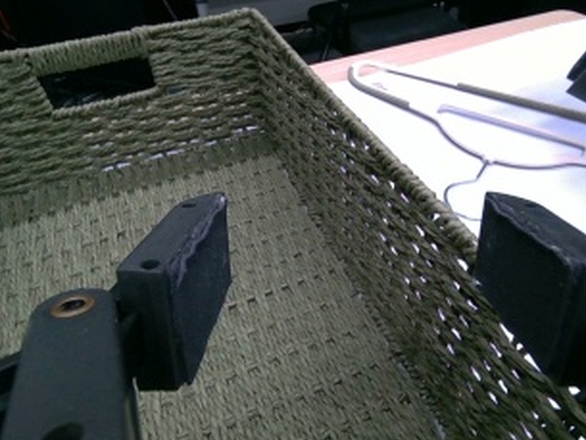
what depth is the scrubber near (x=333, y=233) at I don't see the scrubber anywhere in the frame.
